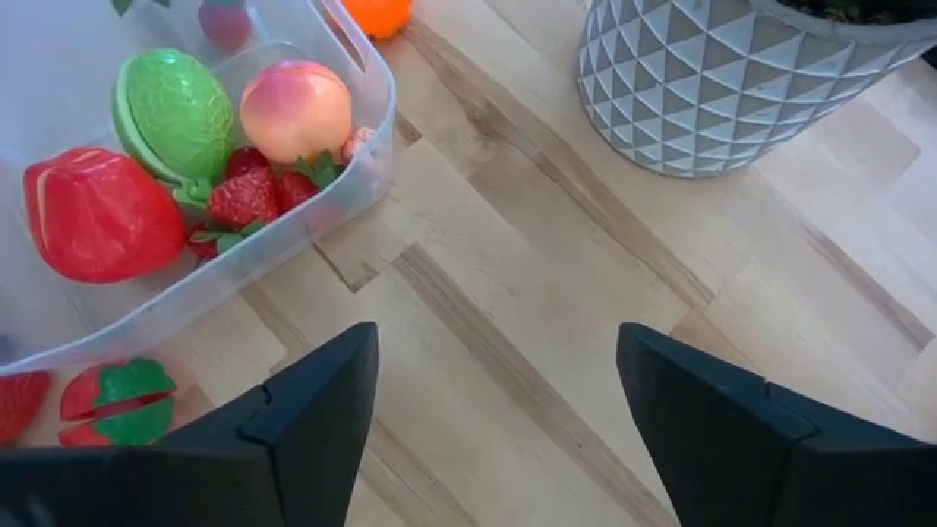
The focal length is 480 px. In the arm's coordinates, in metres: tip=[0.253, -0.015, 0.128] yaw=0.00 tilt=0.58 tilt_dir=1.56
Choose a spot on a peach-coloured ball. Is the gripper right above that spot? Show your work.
Peach-coloured ball: pixel (296, 109)
Where the gripper would land: (486, 357)
Gap right in the picture ≈ -0.090 m
Gap up in the picture ≈ 0.112 m
Picture right, in the arm's axes = (cos(yaw), sin(yaw)) = (cos(0.00), sin(0.00)) = (1.000, 0.000)
Picture up, in the arm's axes = (-sin(yaw), cos(yaw)) = (0.000, 1.000)
Move = gap right × picture right + gap up × picture up = -0.090 × (1.000, 0.000) + 0.112 × (0.000, 1.000) = (-0.090, 0.112) m
Goal = tip + move = (0.253, -0.015) + (-0.090, 0.112) = (0.163, 0.097) m
Length of the move = √((-0.090)² + 0.112²) = 0.144 m
Lined up (within 0.02 m)? 0.144 ≥ 0.02, so no
